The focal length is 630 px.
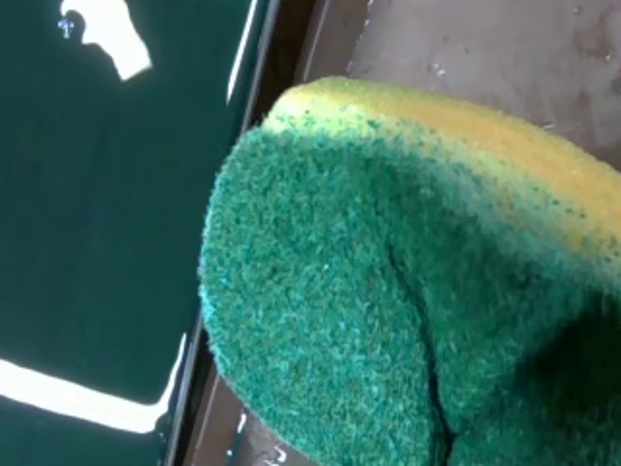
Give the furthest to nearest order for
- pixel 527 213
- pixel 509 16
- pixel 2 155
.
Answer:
pixel 2 155 → pixel 509 16 → pixel 527 213

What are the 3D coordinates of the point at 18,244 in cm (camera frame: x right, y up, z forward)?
(-8.6, -0.4, 20.7)

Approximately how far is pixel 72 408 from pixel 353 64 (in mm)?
144

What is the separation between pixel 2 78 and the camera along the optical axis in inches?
7.69

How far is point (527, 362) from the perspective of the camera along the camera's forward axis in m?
0.07

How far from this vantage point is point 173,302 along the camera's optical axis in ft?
0.68

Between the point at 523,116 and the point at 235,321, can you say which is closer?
the point at 235,321

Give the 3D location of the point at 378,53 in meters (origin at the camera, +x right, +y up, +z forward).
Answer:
(0.020, 0.052, 0.184)

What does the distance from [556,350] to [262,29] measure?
0.467ft

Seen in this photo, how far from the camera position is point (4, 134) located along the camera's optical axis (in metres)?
0.20

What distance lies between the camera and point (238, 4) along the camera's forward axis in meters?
0.18

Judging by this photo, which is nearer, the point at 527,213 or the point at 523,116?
the point at 527,213

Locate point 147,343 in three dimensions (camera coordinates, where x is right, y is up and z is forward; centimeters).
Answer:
(-5.1, -3.6, 21.2)

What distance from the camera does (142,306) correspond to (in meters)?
0.21

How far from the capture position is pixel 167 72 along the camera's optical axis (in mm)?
191

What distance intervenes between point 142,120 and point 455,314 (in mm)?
145

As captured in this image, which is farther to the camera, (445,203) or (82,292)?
(82,292)

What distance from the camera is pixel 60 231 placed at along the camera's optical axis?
205mm

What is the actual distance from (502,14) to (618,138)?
0.171 feet

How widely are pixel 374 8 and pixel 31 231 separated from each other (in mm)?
121

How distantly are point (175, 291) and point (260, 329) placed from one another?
0.426ft

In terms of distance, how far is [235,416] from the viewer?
0.712 feet

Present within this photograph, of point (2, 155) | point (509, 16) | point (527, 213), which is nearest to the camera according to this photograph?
point (527, 213)
